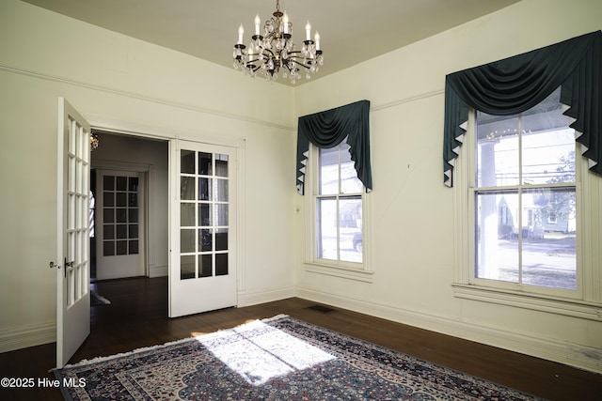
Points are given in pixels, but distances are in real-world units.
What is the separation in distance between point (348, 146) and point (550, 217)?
265 cm

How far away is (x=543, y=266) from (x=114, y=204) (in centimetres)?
772

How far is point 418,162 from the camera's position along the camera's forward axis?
446 cm

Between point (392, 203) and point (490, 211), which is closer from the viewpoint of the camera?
point (490, 211)

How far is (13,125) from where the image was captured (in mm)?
3670

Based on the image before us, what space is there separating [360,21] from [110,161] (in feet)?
19.4

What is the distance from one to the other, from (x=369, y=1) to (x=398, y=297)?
131 inches

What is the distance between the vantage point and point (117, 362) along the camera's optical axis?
331 centimetres

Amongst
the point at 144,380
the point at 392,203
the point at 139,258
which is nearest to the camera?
the point at 144,380

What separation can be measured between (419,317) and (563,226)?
1.79 meters

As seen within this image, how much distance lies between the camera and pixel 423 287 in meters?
4.37

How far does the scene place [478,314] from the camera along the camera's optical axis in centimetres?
389

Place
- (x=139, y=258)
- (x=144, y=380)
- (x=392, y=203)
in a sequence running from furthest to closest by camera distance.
1. (x=139, y=258)
2. (x=392, y=203)
3. (x=144, y=380)

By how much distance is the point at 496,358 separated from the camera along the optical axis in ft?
11.2

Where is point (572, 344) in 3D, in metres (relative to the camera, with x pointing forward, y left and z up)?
(3.28, -2.37, -1.26)

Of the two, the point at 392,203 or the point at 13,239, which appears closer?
the point at 13,239

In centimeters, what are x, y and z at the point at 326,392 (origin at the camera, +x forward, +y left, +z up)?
(279, -19, -142)

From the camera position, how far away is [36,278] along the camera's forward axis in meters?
3.75

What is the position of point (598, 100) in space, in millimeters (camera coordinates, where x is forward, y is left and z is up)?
(3139, -2485, 840)

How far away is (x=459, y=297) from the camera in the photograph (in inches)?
159

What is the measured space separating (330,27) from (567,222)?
3093 mm

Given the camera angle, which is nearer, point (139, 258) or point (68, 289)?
point (68, 289)

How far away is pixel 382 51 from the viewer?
15.7 feet
